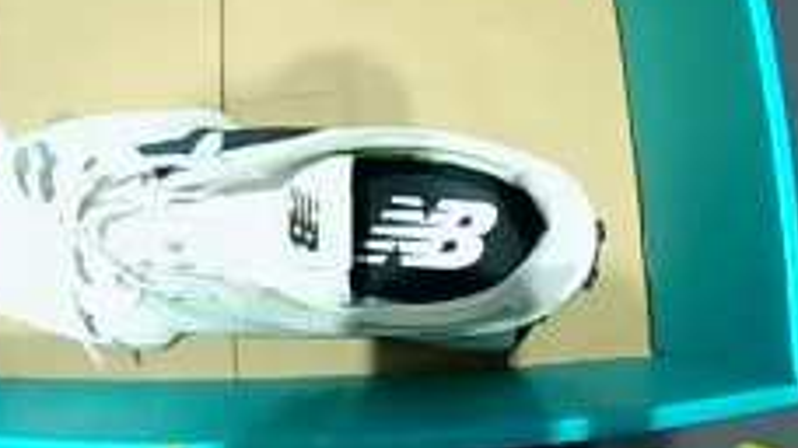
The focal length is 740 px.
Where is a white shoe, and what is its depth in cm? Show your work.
Pixel: (257, 232)
Opposite edges: (273, 131), (273, 337)
Apparent size = 337 − 131 = 206 px
Actual size ≈ 7.6 cm
Depth = focal length × actual size ÷ apparent size = 740 × 7.6 ÷ 206 = 27.3 cm
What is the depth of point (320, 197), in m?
0.25
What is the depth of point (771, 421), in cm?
37.7
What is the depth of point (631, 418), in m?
0.23
